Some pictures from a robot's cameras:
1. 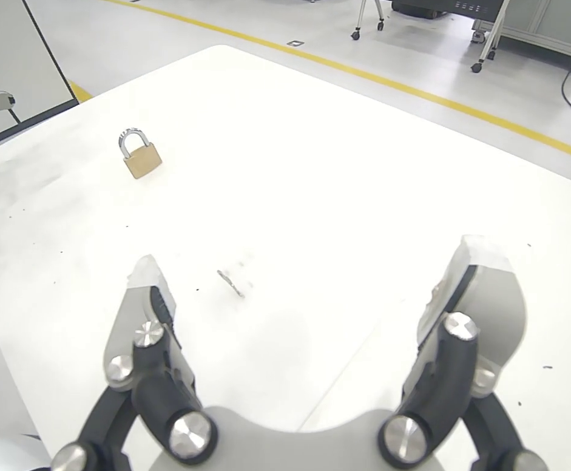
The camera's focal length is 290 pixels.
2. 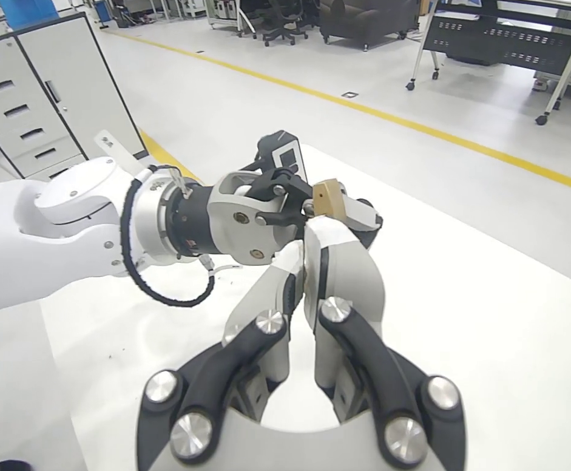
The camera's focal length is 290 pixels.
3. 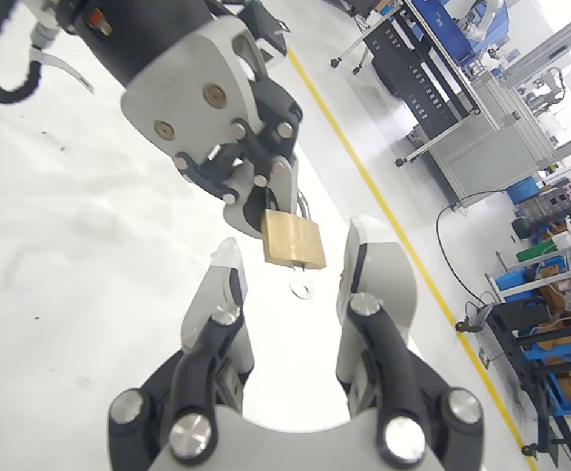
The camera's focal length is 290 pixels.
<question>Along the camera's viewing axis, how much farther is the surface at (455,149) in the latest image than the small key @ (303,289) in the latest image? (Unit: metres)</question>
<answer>2.22</answer>
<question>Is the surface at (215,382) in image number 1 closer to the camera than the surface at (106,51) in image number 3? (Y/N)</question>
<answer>N</answer>
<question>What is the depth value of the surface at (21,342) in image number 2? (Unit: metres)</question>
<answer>1.17</answer>
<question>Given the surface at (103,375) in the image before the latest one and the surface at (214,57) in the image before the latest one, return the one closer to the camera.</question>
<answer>surface at (103,375) in the image before the latest one</answer>
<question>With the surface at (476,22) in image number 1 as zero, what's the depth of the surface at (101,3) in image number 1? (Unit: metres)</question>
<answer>1.28</answer>
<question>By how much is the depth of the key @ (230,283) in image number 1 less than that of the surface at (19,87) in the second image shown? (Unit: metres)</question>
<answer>1.17</answer>
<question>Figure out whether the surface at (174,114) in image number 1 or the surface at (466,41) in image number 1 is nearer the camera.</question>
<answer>surface at (174,114) in image number 1</answer>
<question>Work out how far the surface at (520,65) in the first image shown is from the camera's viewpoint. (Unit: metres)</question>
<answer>2.09</answer>
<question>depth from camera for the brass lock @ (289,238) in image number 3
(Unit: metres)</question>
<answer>0.16</answer>
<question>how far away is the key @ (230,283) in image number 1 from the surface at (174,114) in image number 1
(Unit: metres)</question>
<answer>0.36</answer>
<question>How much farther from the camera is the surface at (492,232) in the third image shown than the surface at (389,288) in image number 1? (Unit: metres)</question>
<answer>2.95</answer>
